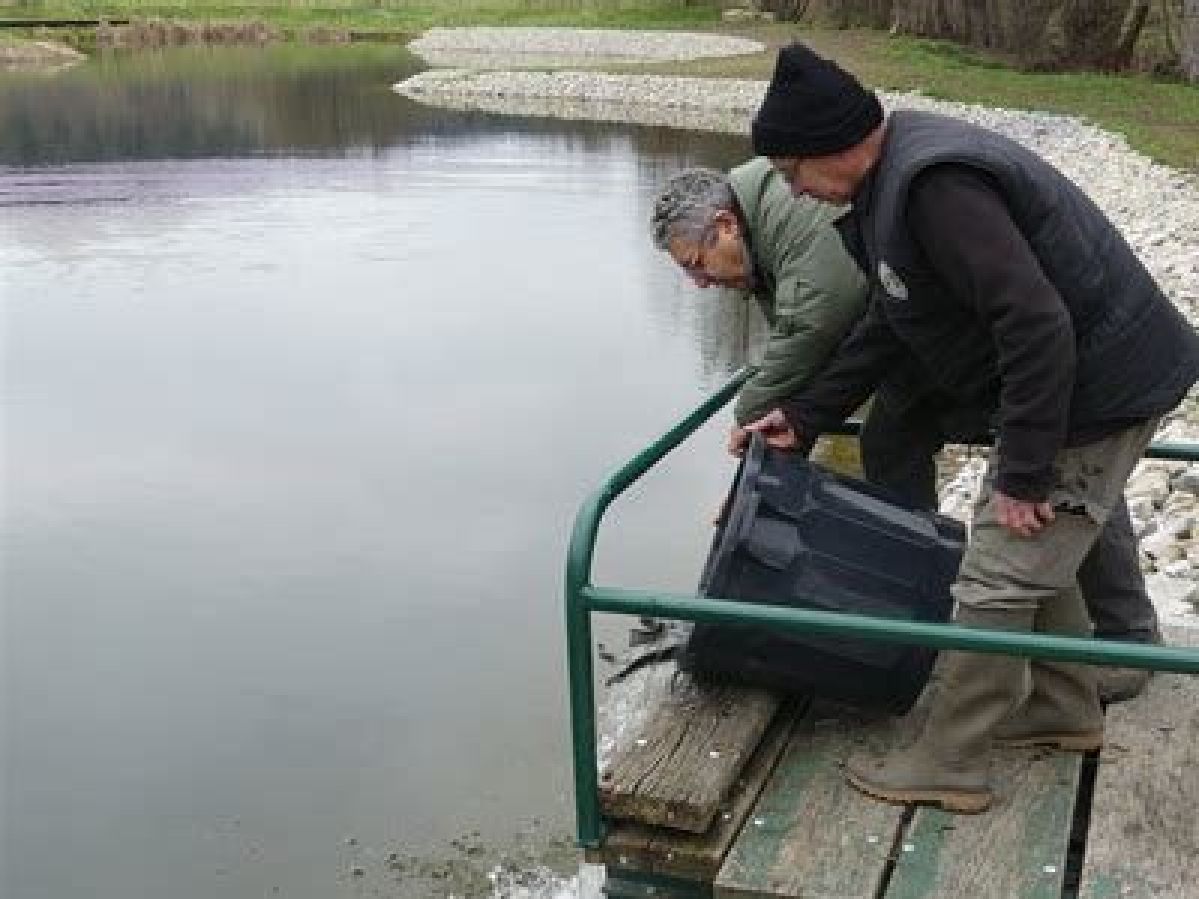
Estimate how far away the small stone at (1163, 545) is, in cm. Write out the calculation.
Edge pixels: (1140, 547), (1181, 547)
Physical size ≈ 16.4 cm
Apparent size = 1181 − 1140 = 41 px
Focal length ≈ 1580 px
Depth = focal length × physical size ÷ apparent size = 1580 × 16.4 ÷ 41 = 632.0 cm
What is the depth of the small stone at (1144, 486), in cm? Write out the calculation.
Edge pixels: (1124, 492), (1169, 492)
Physical size ≈ 20.5 cm
Apparent size = 1169 − 1124 = 45 px
Depth = focal length × physical size ÷ apparent size = 1580 × 20.5 ÷ 45 = 719.8 cm
